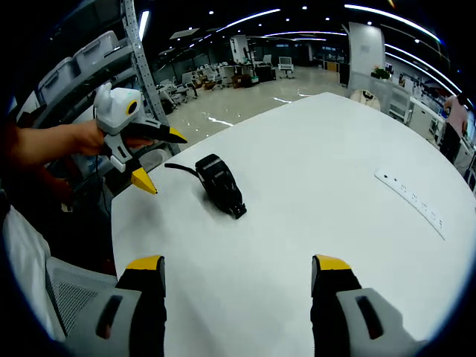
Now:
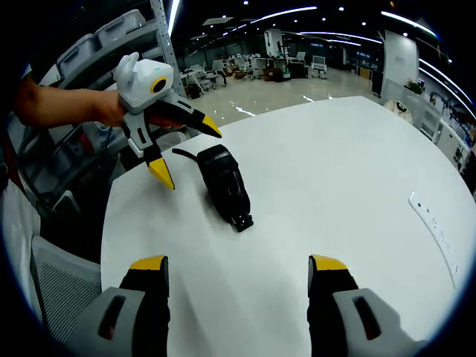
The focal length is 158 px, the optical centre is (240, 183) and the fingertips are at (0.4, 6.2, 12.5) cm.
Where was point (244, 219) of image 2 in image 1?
[239, 208]
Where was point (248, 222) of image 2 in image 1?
[243, 209]
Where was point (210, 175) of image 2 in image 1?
[209, 178]
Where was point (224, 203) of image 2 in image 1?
[221, 198]
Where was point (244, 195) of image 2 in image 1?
[236, 189]
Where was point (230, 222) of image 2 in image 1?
[229, 211]
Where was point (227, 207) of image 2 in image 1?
[224, 201]
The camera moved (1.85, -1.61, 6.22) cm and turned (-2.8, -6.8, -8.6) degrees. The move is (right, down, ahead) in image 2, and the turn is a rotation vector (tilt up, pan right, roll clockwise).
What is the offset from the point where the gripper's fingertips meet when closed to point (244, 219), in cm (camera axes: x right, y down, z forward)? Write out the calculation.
Match in image 1: (239, 208)
Lens distortion: small
Corrected for the turn = (239, 208) rotated by (2.8, 6.8, 8.6) degrees = (255, 201)
Shift in y = 201 - 219 = -18 px
Pixels from centre = 201 - 183 = 18 px
Depth = (focal length × move down - pixels from centre × move ahead) / shift = (158 × (-1.61) - 18 × 6.22) / (-18) = (-254.38 - 111.96) / (-18) = -366.34 / (-18) = 20.4 cm
Right of the camera ≈ 0.4 cm
Down from the camera ≈ 4.8 cm
From the fingertips = (right, down, depth) - fingertips = (0.4, 4.8, 20.4) - (0.4, 6.2, 12.5) = (0.0, -1.4, 7.9) cm
Would the fingertips close on that exact spot? no
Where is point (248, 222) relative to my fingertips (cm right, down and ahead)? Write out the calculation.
Match in image 1: (243, 209)
Lens distortion: small
Corrected for the turn = (243, 209) rotated by (2.8, 6.8, 8.6) degrees = (258, 203)
Shift in y = 203 - 222 = -19 px
Pixels from centre = 203 - 183 = 20 px
Depth = (focal length × move down - pixels from centre × move ahead) / shift = (158 × (-1.61) - 20 × 6.22) / (-19) = (-254.38 - 124.4) / (-19) = -378.78 / (-19) = 19.9 cm
Right of the camera = (x - centre x) × depth / focal length = (248 - 240) × 19.9 / 158 = 1.0 cm
Down from the camera = (y - centre y) × depth / focal length = (222 - 183) × 19.9 / 158 = 4.9 cm
From the fingertips = (right, down, depth) - fingertips = (1.0, 4.9, 19.9) - (0.4, 6.2, 12.5) = (0.6, -1.3, 7.4) cm
Would the fingertips close on that exact spot? no
